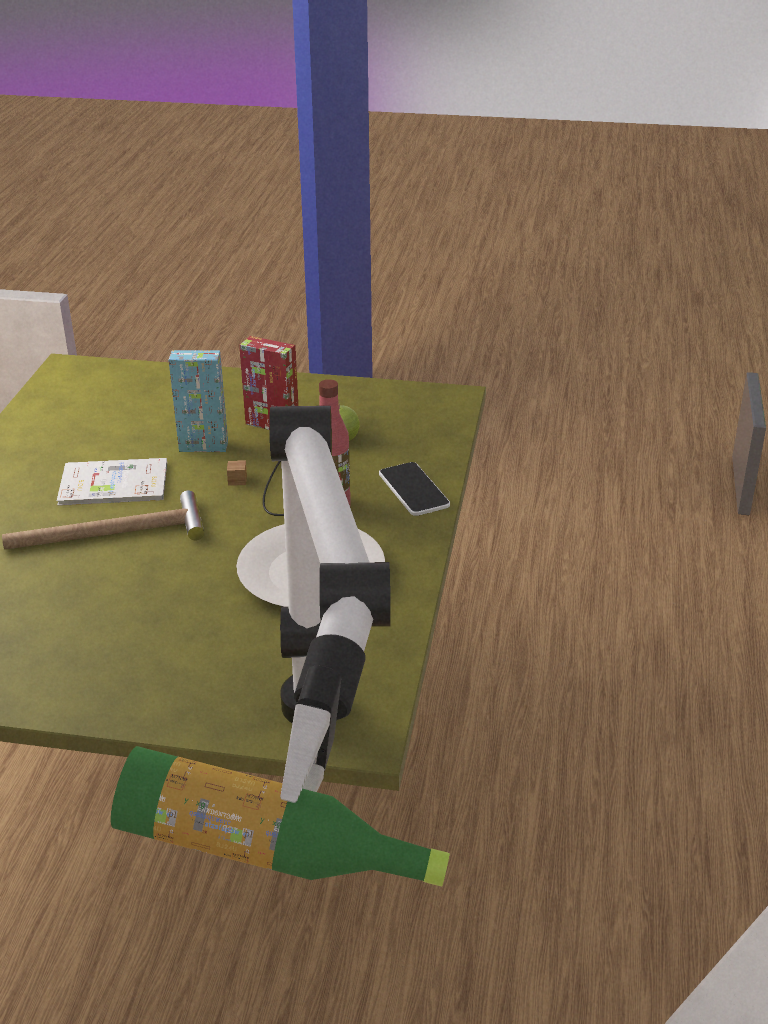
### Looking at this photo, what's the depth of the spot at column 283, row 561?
2.00 m

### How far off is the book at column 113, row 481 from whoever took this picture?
2.19 m

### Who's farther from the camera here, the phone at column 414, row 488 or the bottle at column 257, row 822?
the phone

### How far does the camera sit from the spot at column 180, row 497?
2.13 m

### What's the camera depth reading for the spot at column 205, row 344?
4.19 m

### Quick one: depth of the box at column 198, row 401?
2.23 m

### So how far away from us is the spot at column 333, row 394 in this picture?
2.01 m

